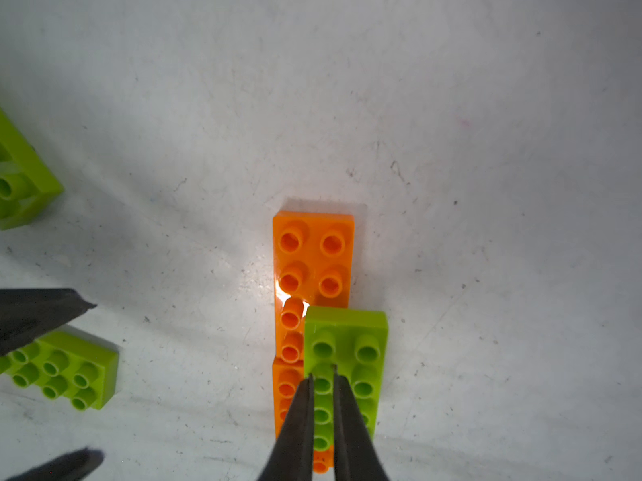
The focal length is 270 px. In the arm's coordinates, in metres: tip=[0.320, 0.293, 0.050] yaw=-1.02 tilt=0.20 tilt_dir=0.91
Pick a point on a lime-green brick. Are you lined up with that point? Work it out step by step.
Lime-green brick: pixel (363, 332)
Spot straight below the gripper: (328, 370)
Error right in the image ≈ 0.013 m
Error up in the image ≈ 0.015 m
Image right, in the arm's axes = (cos(yaw), sin(yaw)) = (cos(-1.02), sin(-1.02)) = (0.523, -0.852)
Image up, in the arm's axes = (-sin(yaw), cos(yaw)) = (0.852, 0.523)
Move = error right × image right + error up × image up = 0.013 × (0.523, -0.852) + 0.015 × (0.852, 0.523) = (0.020, -0.003) m
Goal = tip + move = (0.320, 0.293) + (0.020, -0.003) = (0.340, 0.290) m
Length of the move = √(0.020² + (-0.003)²) = 0.02022 m
Lined up (within 0.02 m)? 0.02022 ≥ 0.02, so no
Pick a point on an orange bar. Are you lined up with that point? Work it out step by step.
Orange bar: pixel (311, 257)
Spot straight below the gripper: (328, 370)
Error right in the image ≈ -0.009 m
Error up in the image ≈ 0.039 m
Image right, in the arm's axes = (cos(yaw), sin(yaw)) = (cos(-1.02), sin(-1.02)) = (0.523, -0.852)
Image up, in the arm's axes = (-sin(yaw), cos(yaw)) = (0.852, 0.523)
Move = error right × image right + error up × image up = -0.009 × (0.523, -0.852) + 0.039 × (0.852, 0.523) = (0.029, 0.028) m
Goal = tip + move = (0.320, 0.293) + (0.029, 0.028) = (0.349, 0.321) m
Length of the move = √(0.029² + 0.028²) = 0.040 m
Lined up (within 0.02 m)? 0.040 ≥ 0.02, so no
